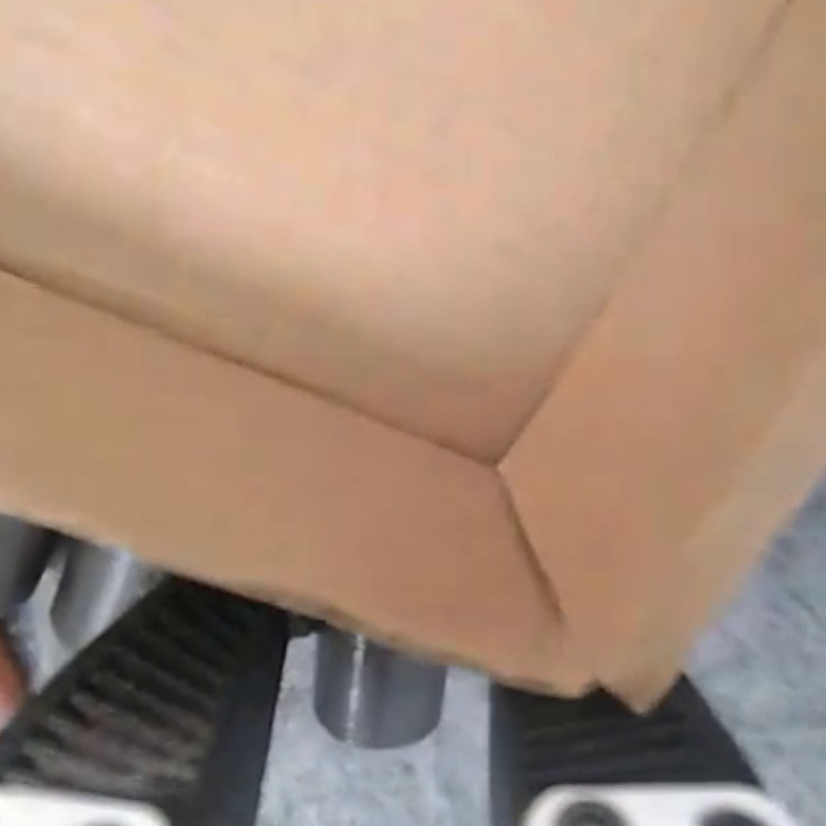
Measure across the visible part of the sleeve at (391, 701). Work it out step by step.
True size ≈ 1.8 cm
Edge pixels: (314, 676), (440, 718)
Size in the image = sqrt((440 - 314)^2 + (718 - 676)^2) = 133 px
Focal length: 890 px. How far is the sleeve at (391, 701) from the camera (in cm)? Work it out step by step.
Depth = focal length * true size / size in the image = 890 * 1.8 / 133 = 12.0 cm
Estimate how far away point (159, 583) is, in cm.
10.3
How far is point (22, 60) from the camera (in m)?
0.10
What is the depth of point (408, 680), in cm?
11.4
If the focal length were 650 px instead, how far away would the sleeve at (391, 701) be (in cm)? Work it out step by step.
Depth = focal length * true size / size in the image = 650 * 1.8 / 133 = 8.8 cm
